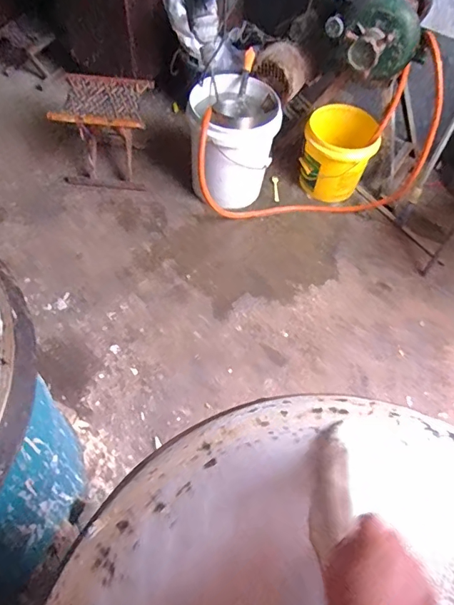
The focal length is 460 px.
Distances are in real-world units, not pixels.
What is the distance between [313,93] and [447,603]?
172.4cm

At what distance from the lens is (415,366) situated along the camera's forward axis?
4.858 feet

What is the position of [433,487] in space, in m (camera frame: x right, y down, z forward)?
(0.235, 0.211, 0.524)

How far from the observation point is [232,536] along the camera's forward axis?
18.85 inches

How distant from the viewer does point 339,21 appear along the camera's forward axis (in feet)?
4.74

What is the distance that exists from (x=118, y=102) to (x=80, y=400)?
1055mm

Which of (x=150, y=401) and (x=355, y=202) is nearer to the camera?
(x=150, y=401)

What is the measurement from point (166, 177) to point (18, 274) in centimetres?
68.0

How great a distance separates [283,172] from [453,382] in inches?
41.68

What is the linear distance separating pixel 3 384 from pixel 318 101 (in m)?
1.64

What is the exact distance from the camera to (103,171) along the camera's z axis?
5.727 feet

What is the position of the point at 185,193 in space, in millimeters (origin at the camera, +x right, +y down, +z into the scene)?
(-158, -419, 1773)

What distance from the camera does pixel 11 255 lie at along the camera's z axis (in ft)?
5.19

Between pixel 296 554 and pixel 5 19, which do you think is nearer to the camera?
pixel 296 554

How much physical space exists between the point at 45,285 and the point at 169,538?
1.22m

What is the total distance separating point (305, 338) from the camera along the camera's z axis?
1.49 metres

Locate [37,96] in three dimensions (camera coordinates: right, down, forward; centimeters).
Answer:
(-87.3, -94.9, 212.4)

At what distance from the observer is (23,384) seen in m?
0.60

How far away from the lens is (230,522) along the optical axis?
486mm

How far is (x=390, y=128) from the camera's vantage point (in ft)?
5.58

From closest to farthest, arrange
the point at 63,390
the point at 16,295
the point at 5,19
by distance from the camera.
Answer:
the point at 16,295, the point at 63,390, the point at 5,19

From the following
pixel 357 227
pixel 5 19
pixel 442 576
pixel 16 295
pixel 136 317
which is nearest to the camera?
pixel 442 576

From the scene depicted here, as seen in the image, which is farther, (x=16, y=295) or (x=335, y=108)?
(x=335, y=108)
